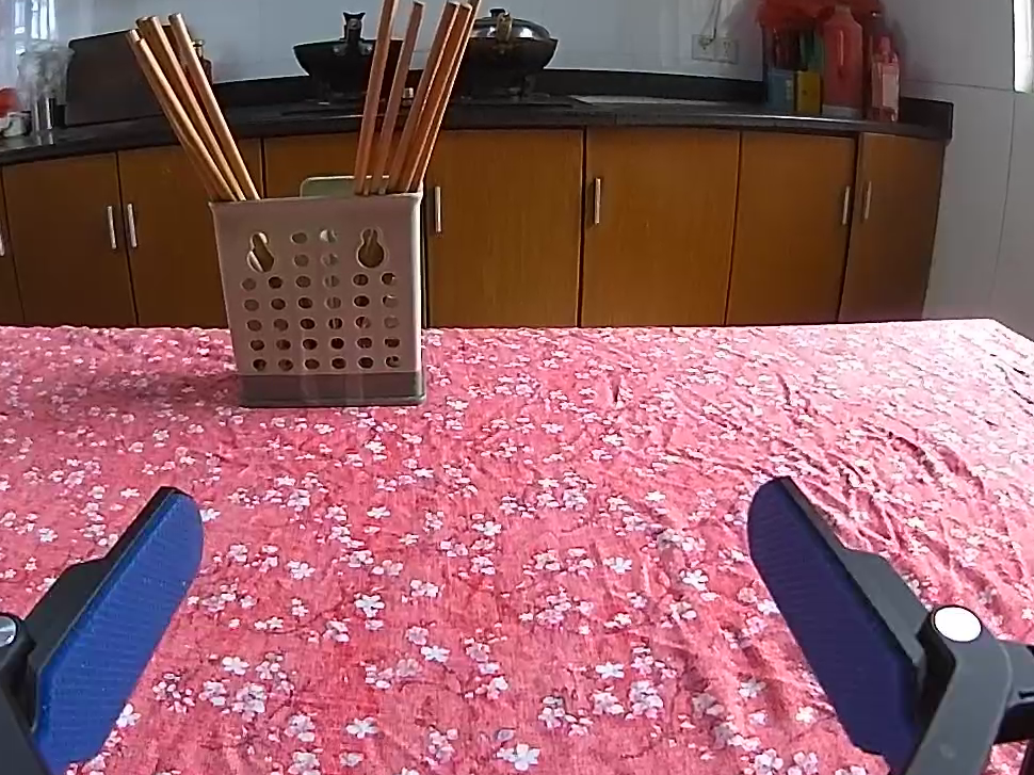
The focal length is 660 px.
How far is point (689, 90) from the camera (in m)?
2.029
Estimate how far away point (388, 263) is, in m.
0.400
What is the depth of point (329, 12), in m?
1.867
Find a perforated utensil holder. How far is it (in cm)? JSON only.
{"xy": [320, 274], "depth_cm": 39.8}
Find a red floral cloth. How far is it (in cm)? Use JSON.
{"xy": [480, 707], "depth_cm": 20.6}
